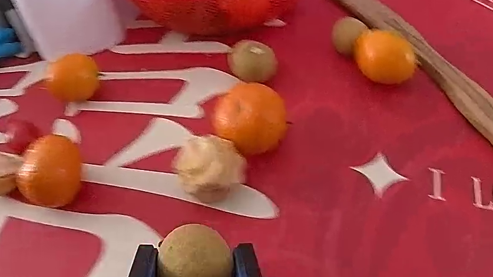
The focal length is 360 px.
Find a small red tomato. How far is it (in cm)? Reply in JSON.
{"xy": [20, 132], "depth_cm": 20.5}
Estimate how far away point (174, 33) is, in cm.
27.5
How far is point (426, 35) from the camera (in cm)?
22.7
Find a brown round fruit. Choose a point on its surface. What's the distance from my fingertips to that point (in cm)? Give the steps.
Where the fingertips would meet: pixel (198, 261), depth ≈ 12.9 cm
Brown round fruit: pixel (197, 264), depth ≈ 10.7 cm
Forward = object depth - fingertip depth = 10.7 - 12.9 = -2.2 cm
Right of the fingertips ≈ -0.1 cm
Down from the fingertips ≈ -0.5 cm
Distance = √(forward² + right² + down²) = √((-2.2)² + (-0.1)² + (-0.5)²) = 2.3 cm
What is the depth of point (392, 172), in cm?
16.4
